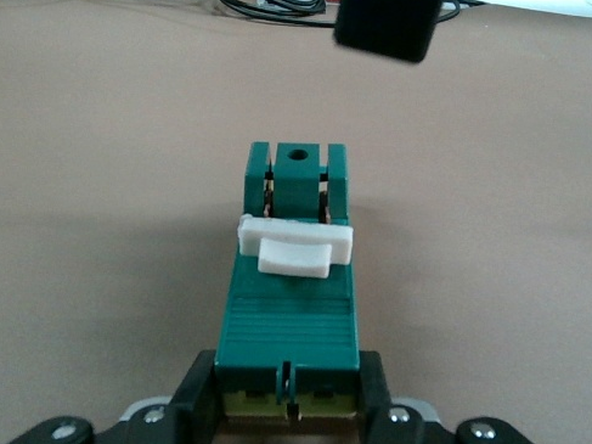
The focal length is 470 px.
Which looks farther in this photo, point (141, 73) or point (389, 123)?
point (141, 73)

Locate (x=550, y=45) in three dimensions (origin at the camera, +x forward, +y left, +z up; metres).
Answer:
(0.458, -0.257, 0.179)

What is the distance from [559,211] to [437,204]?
6.7cm

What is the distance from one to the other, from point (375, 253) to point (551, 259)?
0.084 m

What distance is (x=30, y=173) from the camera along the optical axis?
0.272m

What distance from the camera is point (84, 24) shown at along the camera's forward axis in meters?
0.478

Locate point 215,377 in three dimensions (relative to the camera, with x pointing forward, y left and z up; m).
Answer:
(0.150, 0.025, -0.049)

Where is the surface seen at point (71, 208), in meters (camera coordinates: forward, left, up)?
(0.247, 0.115, 0.007)

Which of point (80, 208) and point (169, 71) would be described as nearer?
point (80, 208)

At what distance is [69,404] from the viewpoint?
163mm

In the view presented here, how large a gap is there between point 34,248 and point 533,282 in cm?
22.7

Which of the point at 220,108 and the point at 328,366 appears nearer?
the point at 328,366

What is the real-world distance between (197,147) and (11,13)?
0.353 meters

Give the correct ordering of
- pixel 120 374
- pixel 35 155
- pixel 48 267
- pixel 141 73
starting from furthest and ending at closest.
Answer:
pixel 141 73
pixel 35 155
pixel 48 267
pixel 120 374

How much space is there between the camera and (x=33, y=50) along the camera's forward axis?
16.62 inches

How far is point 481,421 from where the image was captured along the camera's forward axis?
0.109 meters

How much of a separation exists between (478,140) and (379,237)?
127 millimetres

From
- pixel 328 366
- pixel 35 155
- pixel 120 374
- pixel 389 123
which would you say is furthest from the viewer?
pixel 389 123

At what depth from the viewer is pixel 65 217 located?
0.794 feet

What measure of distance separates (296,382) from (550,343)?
0.352ft

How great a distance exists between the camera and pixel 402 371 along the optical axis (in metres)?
0.170

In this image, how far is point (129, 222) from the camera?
23.9cm

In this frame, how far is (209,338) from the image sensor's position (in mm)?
184
